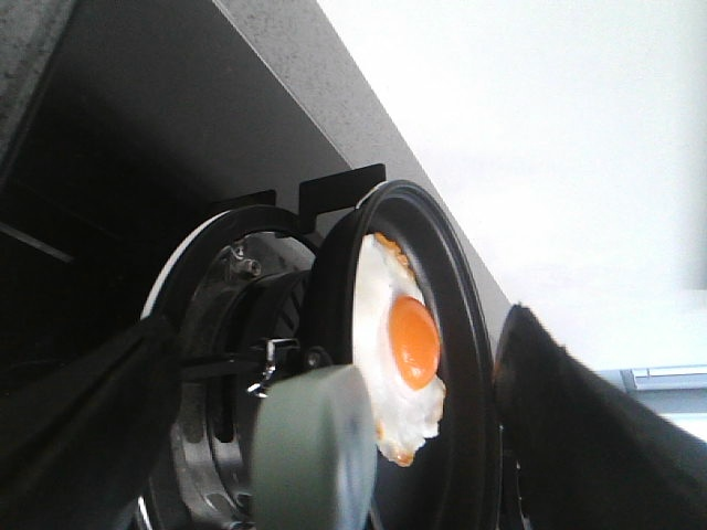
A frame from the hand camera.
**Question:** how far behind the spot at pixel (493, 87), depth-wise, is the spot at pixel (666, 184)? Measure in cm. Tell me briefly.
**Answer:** My estimate is 10 centimetres.

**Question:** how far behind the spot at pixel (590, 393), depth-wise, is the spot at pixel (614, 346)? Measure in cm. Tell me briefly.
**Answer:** My estimate is 87 centimetres.

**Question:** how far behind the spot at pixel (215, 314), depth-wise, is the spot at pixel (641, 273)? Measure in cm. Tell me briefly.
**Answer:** My estimate is 48 centimetres.

